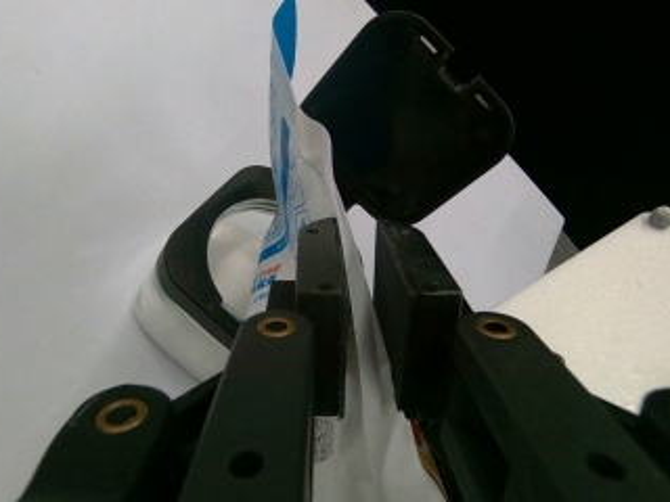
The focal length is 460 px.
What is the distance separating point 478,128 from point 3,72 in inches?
9.73

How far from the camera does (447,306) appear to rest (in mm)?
81

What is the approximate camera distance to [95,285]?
0.222 metres

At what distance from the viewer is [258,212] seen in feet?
0.656

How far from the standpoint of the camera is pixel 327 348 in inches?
3.21

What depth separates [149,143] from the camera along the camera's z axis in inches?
10.46

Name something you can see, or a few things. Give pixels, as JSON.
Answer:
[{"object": "pouch", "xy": [285, 178]}]

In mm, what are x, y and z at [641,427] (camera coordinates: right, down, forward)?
(43, 25, 65)

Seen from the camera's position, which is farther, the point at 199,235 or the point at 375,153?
the point at 375,153

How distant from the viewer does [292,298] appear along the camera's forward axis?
3.54 inches

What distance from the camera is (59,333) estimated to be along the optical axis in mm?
206

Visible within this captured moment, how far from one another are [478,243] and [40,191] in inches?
12.50

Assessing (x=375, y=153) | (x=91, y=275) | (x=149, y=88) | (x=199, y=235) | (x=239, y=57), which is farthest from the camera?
(x=239, y=57)

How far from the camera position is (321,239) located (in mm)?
100

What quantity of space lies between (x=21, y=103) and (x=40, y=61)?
3.2 cm

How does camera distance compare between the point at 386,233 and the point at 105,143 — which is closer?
the point at 386,233

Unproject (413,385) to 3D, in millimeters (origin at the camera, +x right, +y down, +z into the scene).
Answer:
(15, 25, 86)

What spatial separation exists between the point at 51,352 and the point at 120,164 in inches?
4.28
